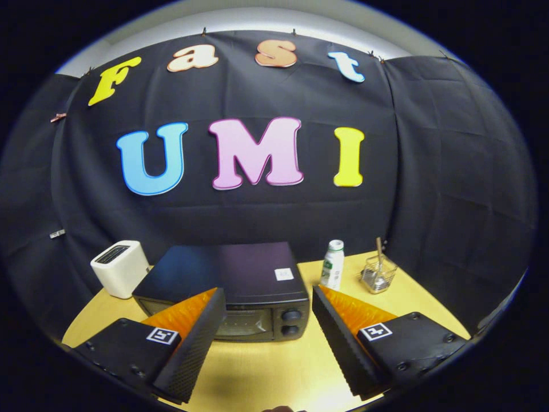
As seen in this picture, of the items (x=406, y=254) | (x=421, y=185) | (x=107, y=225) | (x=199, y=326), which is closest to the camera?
(x=199, y=326)

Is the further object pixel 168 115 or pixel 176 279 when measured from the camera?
pixel 168 115

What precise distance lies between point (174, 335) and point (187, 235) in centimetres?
71.0

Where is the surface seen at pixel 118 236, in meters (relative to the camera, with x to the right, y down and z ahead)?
(-0.668, 0.139, 0.588)

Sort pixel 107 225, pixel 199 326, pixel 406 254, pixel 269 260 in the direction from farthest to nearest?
pixel 406 254 > pixel 107 225 > pixel 269 260 > pixel 199 326

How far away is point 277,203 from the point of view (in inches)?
29.75

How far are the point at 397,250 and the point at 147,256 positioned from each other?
1.31m

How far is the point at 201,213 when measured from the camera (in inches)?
27.26

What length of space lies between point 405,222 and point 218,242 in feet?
3.20

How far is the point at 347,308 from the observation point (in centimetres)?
9.6

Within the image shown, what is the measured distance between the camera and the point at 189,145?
24.68 inches

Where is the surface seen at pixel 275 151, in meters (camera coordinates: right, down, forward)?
(0.004, -0.246, 0.707)

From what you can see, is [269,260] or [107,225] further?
[107,225]

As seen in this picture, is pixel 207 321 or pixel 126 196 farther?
pixel 126 196

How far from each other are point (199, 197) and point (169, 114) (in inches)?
16.48

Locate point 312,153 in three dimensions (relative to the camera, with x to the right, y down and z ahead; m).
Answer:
(0.159, -0.253, 0.743)

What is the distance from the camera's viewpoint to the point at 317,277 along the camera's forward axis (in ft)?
1.85

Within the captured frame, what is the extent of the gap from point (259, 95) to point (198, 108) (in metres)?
0.26

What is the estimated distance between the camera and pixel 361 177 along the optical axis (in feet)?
2.71

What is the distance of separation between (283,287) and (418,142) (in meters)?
1.04

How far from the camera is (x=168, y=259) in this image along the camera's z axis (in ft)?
1.17

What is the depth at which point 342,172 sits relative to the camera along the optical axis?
79.6cm

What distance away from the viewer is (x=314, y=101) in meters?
0.70
